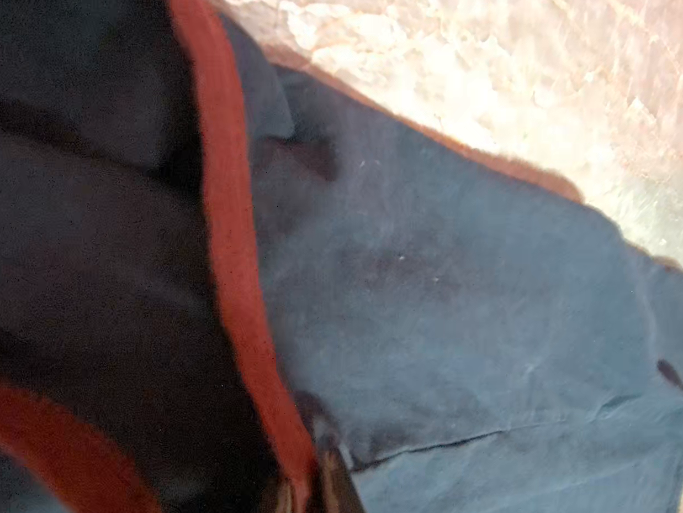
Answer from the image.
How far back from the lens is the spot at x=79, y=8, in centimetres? Estimated at 7.6 centimetres.
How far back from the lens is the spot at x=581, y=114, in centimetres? Estimated at 20.2 centimetres.
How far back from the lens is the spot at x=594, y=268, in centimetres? Estimated at 20.3 centimetres.
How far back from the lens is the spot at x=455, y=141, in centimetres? Estimated at 15.2 centimetres.
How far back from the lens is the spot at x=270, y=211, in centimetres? Estimated at 10.1 centimetres.
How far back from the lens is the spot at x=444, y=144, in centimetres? Estimated at 14.9 centimetres.
